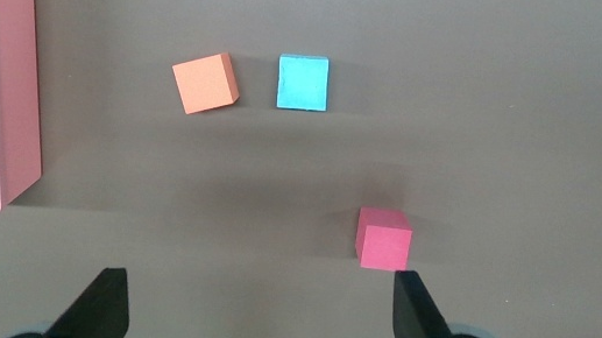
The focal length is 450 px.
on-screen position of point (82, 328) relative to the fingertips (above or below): Below.
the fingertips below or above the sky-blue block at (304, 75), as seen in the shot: Below.
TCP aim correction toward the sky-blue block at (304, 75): Right by 1 in / up by 3 in.
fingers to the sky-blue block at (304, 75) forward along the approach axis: 15 in.
